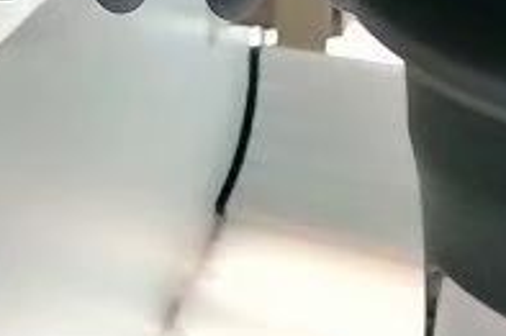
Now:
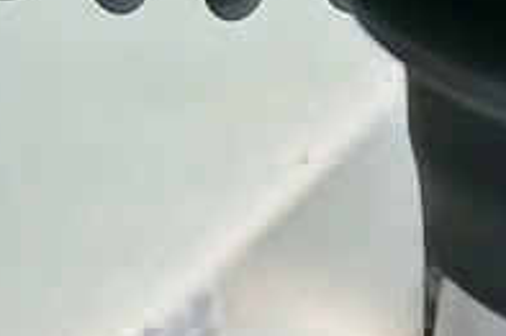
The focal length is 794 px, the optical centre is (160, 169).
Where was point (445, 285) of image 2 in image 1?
on the gripper
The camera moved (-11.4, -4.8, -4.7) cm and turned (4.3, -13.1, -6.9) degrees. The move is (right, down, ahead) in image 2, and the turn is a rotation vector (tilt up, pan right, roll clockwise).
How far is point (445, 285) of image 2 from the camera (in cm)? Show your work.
Match in image 1: it moves with the camera, so can't triangulate
Estimated depth ~ 7.1 cm
